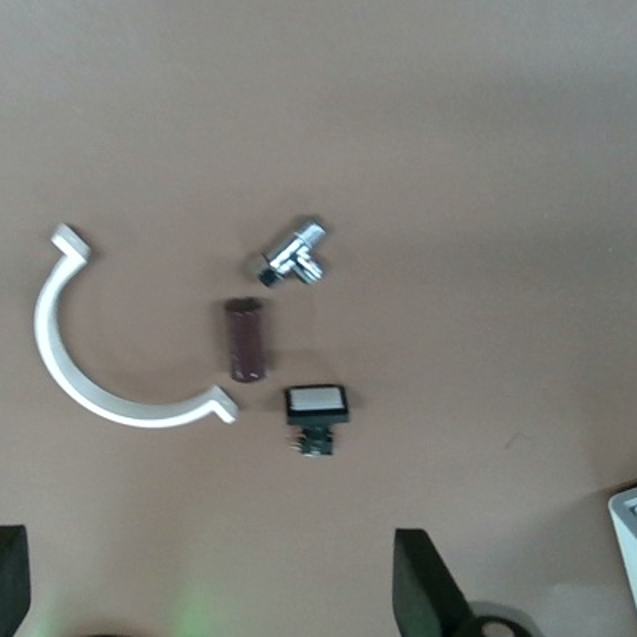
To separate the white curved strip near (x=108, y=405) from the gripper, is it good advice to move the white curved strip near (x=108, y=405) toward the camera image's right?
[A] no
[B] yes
A

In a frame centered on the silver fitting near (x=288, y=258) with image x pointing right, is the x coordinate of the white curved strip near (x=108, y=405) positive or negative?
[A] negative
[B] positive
A

